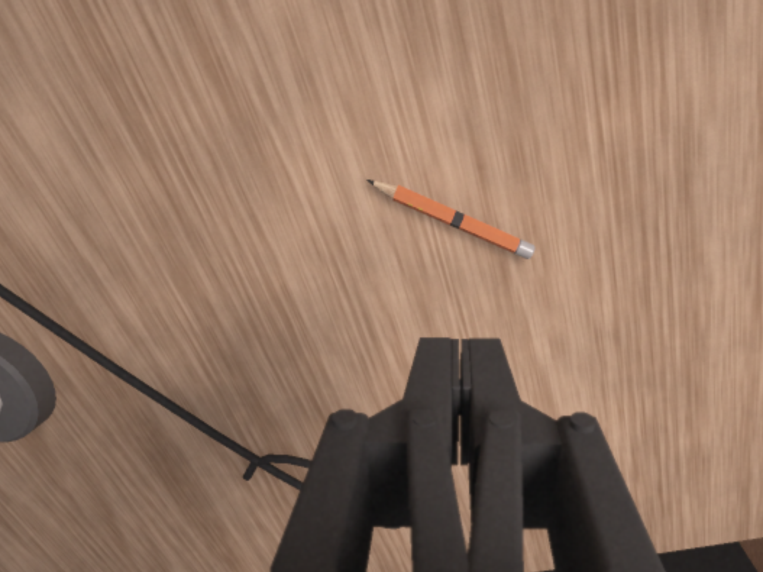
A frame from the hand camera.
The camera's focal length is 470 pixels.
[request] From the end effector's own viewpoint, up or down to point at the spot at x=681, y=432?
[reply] Down.
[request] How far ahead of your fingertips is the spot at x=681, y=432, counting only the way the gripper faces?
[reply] 17.2 cm.
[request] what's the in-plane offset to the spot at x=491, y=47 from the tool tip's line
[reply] 1.8 cm right, then 8.4 cm up.
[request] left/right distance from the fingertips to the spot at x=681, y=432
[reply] 17.1 cm right.
